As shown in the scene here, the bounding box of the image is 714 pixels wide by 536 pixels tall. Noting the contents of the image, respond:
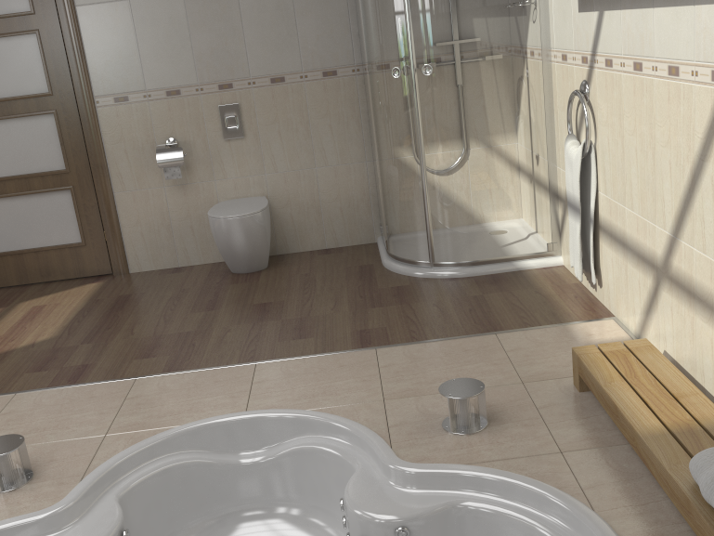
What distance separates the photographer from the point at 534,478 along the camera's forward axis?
7.67 ft

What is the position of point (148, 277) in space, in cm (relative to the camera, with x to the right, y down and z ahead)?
(-124, 6, 491)

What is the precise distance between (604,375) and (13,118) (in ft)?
12.3

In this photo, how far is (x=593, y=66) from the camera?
10.8 ft

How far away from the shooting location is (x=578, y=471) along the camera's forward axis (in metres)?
2.35

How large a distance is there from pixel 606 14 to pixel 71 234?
11.0 ft

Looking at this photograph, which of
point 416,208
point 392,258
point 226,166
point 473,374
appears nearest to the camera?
point 473,374

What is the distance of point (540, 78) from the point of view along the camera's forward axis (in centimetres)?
395

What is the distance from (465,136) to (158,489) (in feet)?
7.26

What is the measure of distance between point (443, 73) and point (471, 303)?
1.11 metres

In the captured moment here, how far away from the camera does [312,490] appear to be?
9.41 feet

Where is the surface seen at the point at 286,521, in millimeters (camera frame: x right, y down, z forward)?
(-249, 895, 2908)

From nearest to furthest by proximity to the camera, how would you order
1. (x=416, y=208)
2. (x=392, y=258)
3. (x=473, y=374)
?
(x=473, y=374) → (x=416, y=208) → (x=392, y=258)

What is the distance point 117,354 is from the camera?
371cm

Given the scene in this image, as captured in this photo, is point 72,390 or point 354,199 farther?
point 354,199

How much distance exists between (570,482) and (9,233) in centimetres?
388

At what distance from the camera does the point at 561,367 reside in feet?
9.92

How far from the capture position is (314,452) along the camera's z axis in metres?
2.81

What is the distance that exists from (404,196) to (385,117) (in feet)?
1.35

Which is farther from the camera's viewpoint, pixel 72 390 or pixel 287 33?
pixel 287 33

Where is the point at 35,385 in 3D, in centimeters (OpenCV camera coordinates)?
(-135, 50, 346)

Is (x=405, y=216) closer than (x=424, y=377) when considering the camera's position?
No

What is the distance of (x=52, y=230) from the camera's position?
4.98 metres
